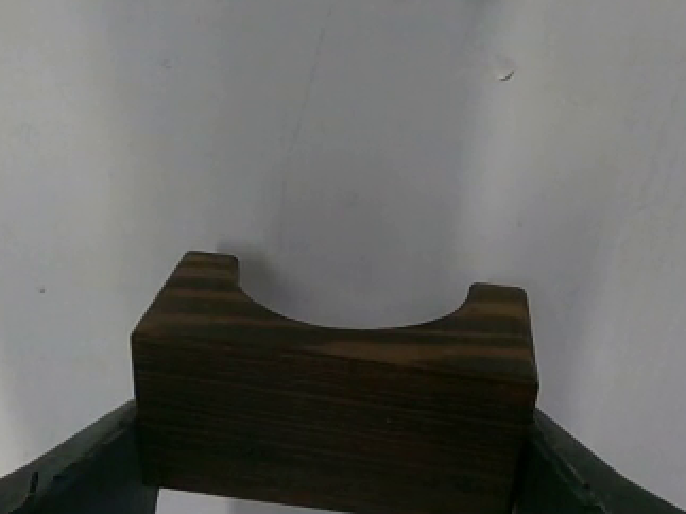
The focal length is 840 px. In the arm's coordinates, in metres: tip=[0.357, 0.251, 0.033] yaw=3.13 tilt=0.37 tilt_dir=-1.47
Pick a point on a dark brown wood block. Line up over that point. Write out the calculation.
Dark brown wood block: pixel (266, 406)
Spot straight below the gripper: (331, 420)
Offset right in the picture ≈ -0.008 m
Offset up in the picture ≈ 0.014 m
Picture right, in the arm's axes = (cos(yaw), sin(yaw)) = (cos(3.13), sin(3.13)) = (-1.000, 0.012)
Picture up, in the arm's axes = (-sin(yaw), cos(yaw)) = (-0.012, -1.000)
Move = offset right · picture right + offset up · picture up = -0.008 · (-1.000, 0.012) + 0.014 · (-0.012, -1.000) = (0.008, -0.014) m
Goal = tip + move = (0.357, 0.251) + (0.008, -0.014) = (0.365, 0.237) m
Length of the move = √(0.008² + (-0.014)²) = 0.016 m
Lined up already (within 0.02 m)? 0.016 < 0.02, so yes
